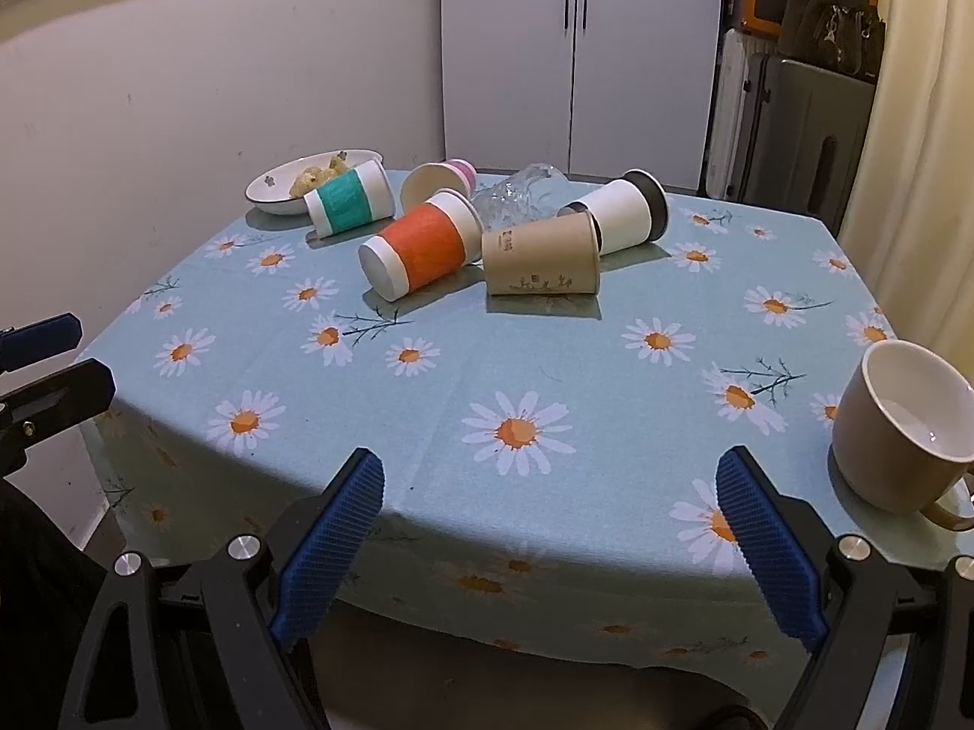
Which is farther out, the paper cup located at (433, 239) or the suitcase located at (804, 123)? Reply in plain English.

Of the paper cup located at (433, 239) and the suitcase located at (804, 123), the one sitting further away is the suitcase.

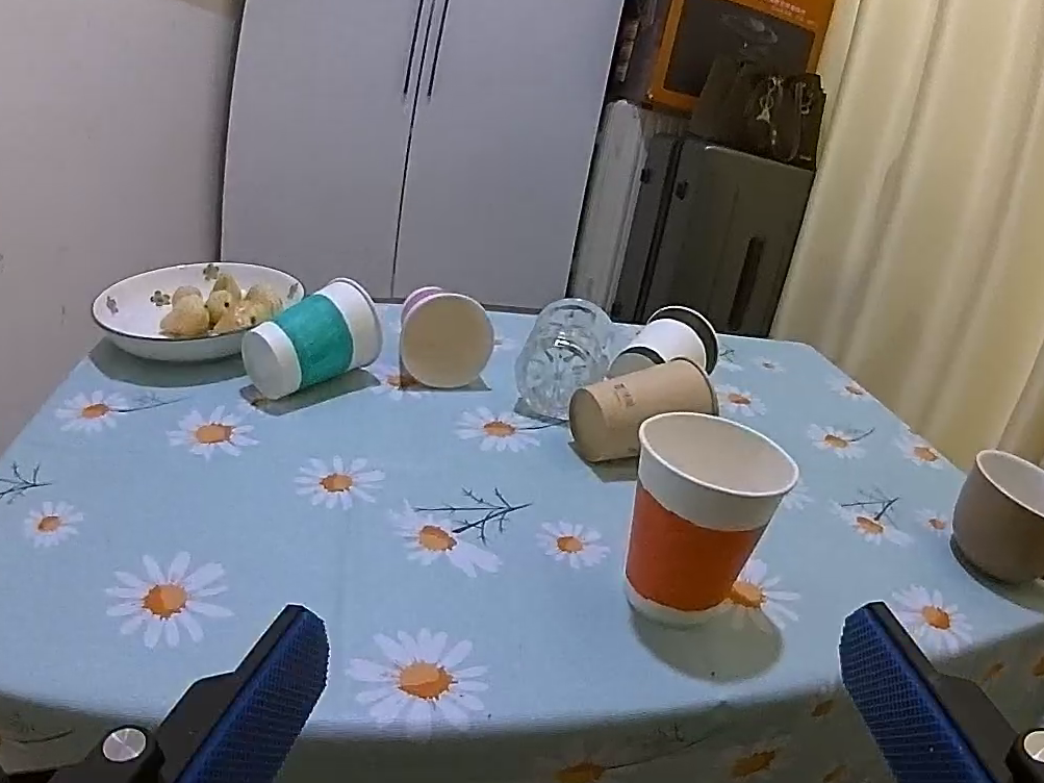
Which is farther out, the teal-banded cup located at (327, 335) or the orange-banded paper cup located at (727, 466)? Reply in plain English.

Of the teal-banded cup located at (327, 335) and the orange-banded paper cup located at (727, 466), the one sitting further away is the teal-banded cup.

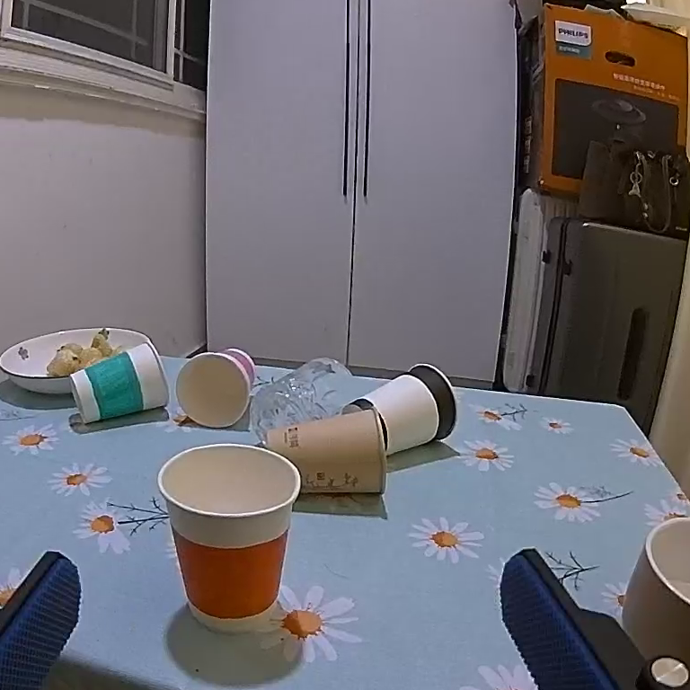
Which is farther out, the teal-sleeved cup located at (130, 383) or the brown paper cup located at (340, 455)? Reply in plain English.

Of the teal-sleeved cup located at (130, 383) and the brown paper cup located at (340, 455), the one sitting further away is the teal-sleeved cup.

